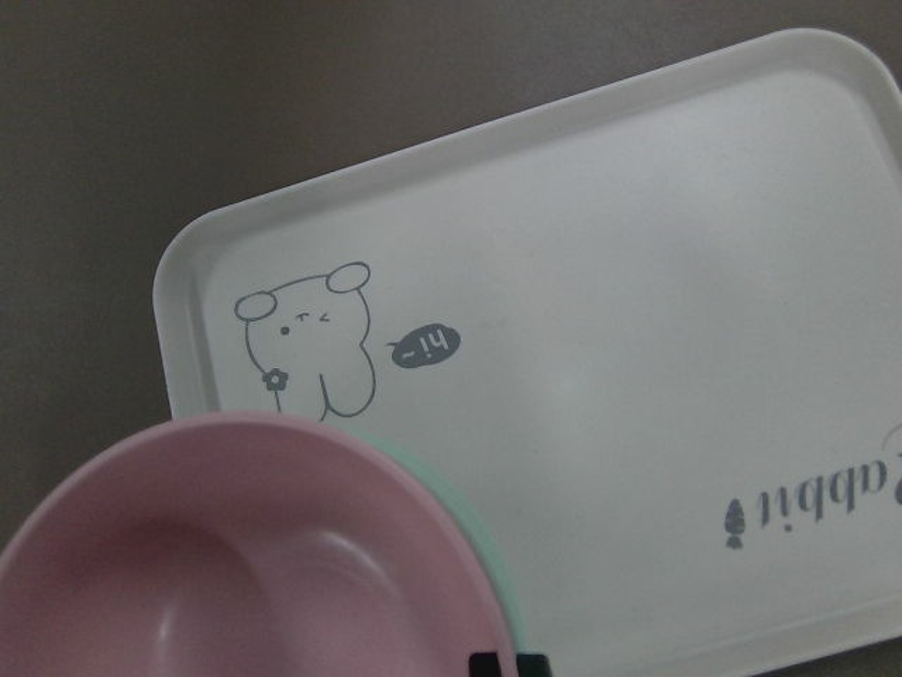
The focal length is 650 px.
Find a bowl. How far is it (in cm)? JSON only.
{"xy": [230, 543], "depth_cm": 20.3}
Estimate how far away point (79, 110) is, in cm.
30.7
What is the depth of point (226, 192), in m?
0.29
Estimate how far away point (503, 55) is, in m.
0.28
